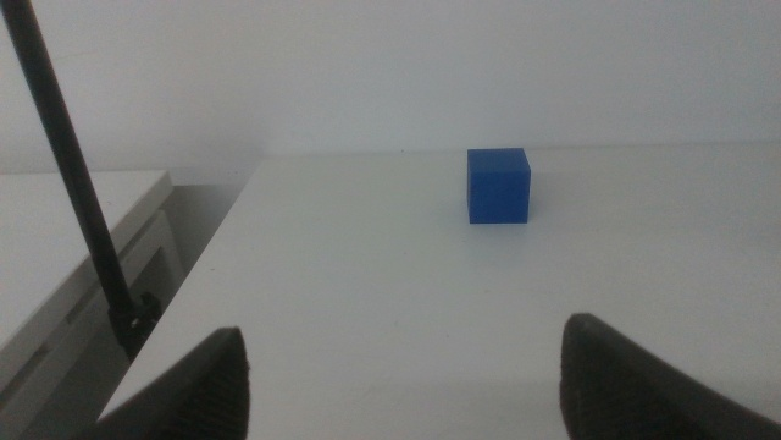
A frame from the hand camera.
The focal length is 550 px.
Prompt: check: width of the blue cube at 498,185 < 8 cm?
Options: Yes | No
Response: Yes

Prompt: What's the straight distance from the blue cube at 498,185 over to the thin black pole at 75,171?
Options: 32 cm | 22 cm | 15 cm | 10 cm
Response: 32 cm

